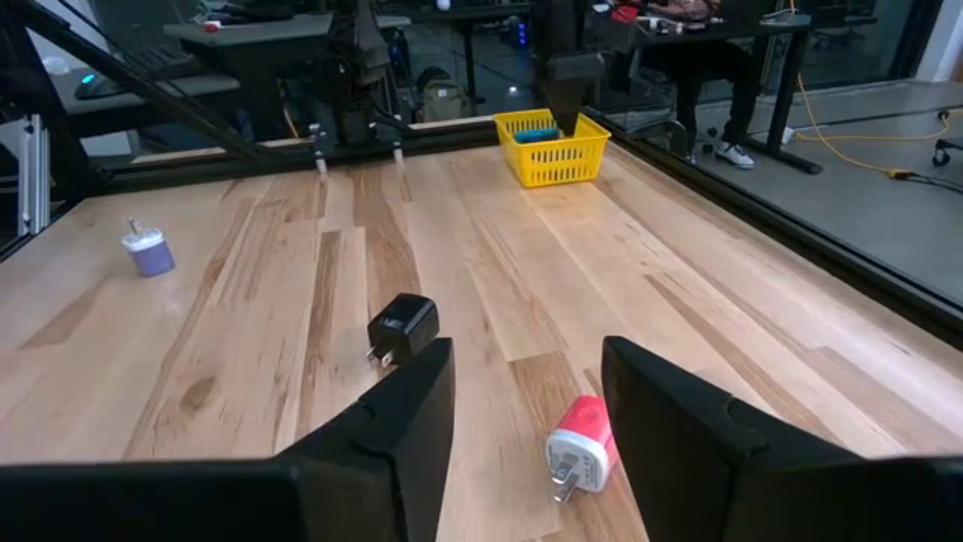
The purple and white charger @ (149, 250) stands 0.04 meters high.
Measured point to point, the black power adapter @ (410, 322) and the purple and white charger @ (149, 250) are 0.30 meters apart.
